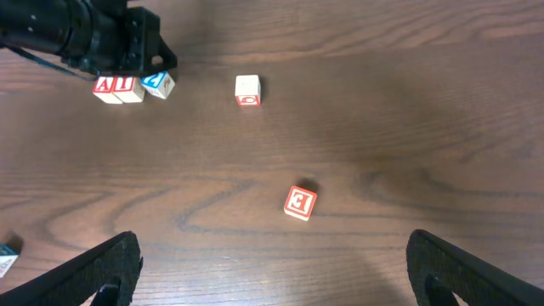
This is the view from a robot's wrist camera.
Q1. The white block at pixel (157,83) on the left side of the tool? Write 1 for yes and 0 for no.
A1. 1

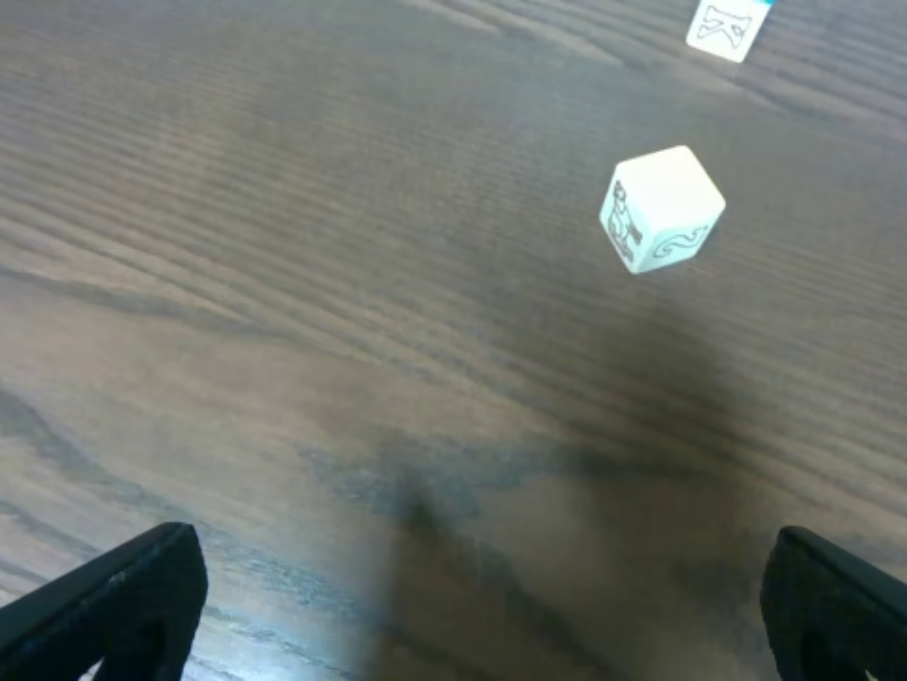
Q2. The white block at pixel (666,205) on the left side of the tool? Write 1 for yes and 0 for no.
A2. 0

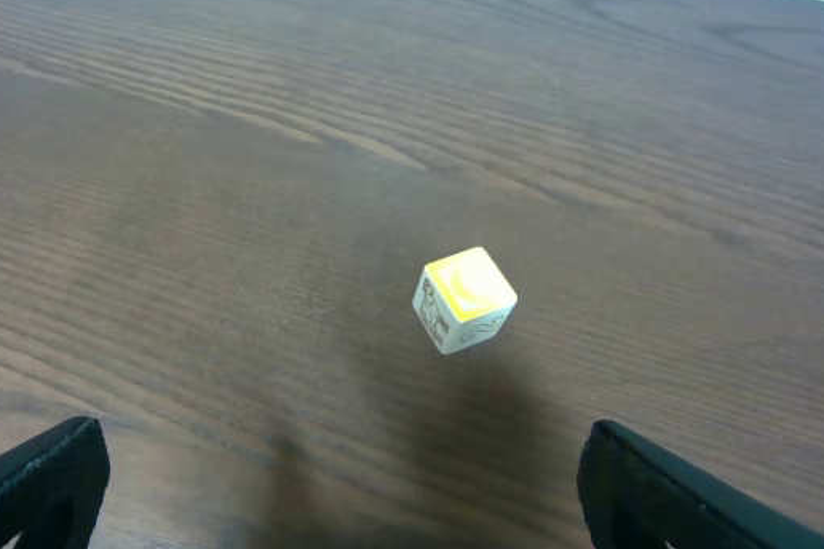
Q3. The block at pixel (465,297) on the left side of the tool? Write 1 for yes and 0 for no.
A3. 0

